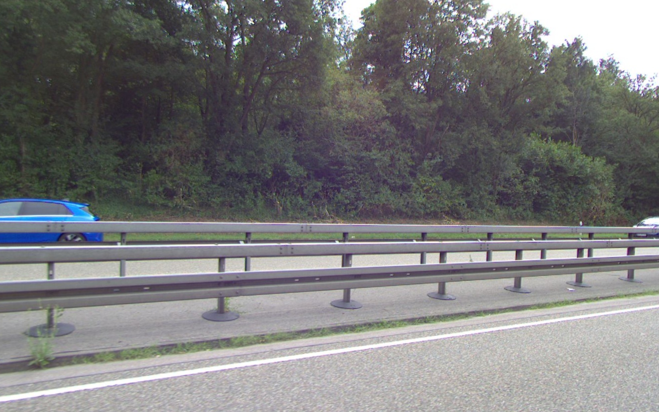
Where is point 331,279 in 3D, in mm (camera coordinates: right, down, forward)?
(35, 1037, 7080)

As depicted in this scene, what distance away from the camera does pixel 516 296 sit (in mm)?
8647

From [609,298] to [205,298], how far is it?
7261mm

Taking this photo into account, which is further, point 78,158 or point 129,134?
point 129,134

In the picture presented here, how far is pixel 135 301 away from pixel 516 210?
34743mm

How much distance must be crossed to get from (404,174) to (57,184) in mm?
19728

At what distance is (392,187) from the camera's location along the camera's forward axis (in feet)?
117

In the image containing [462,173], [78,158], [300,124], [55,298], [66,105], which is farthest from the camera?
[462,173]

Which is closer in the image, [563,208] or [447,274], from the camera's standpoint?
[447,274]

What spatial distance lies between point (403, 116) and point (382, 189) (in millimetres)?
5984

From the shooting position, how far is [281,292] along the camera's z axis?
779cm

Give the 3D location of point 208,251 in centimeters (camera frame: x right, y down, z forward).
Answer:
(-158, 57, 638)

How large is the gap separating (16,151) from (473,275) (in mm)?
19759

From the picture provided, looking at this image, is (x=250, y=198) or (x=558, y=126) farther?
(x=558, y=126)

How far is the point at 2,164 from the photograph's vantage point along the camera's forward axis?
20.2 meters

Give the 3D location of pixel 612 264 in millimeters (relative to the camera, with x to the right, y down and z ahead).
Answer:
(6207, 1247, 10683)

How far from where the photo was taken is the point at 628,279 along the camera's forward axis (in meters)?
11.0

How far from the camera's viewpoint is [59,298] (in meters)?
5.32

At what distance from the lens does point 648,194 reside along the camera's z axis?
46914 mm

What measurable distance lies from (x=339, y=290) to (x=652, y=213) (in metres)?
51.6

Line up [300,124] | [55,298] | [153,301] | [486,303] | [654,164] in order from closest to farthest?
[55,298] < [153,301] < [486,303] < [300,124] < [654,164]

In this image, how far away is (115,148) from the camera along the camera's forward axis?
84.2 ft

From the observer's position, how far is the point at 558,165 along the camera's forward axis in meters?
37.8
